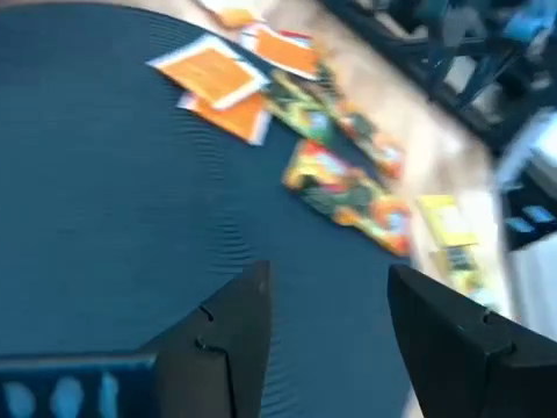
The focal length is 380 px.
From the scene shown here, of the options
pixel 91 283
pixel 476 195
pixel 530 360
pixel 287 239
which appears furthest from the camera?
pixel 476 195

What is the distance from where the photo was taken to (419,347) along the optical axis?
84 millimetres

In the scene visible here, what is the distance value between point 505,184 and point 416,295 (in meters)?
0.56

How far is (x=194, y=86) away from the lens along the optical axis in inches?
11.89

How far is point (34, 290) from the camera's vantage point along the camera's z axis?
0.18m

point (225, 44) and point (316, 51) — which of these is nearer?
point (225, 44)

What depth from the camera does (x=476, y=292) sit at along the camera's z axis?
1.225ft

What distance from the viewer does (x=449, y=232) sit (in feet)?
1.33

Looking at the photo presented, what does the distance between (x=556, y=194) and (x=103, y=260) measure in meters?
0.73

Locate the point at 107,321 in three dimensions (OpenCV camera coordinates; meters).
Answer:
(-0.084, 0.055, 0.189)

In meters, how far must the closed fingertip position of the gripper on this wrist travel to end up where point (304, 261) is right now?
0.17

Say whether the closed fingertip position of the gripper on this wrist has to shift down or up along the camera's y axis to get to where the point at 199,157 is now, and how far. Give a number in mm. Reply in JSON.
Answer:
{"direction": "up", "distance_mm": 57}

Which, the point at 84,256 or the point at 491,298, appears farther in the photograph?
the point at 491,298

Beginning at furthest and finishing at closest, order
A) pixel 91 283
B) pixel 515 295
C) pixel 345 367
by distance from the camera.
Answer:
pixel 515 295
pixel 345 367
pixel 91 283

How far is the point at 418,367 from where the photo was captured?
0.09 metres

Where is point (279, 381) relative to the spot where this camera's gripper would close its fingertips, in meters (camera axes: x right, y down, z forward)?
(-0.016, 0.080, 0.109)

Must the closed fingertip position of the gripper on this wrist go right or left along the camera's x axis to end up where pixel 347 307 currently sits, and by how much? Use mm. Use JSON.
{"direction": "right", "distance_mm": 34}

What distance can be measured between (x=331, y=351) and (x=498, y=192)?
439mm

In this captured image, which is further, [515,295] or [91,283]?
[515,295]

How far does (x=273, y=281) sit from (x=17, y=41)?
0.729 feet

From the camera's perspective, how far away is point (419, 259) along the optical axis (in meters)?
0.35

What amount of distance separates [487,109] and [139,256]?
2.141 ft

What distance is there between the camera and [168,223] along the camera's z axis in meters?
0.23

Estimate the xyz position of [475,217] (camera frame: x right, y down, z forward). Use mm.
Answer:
(251, 11, 463)

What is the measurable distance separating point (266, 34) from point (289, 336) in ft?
1.06

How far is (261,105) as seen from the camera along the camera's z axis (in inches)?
13.36

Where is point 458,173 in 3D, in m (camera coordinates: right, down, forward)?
(0.249, -0.049, 0.502)
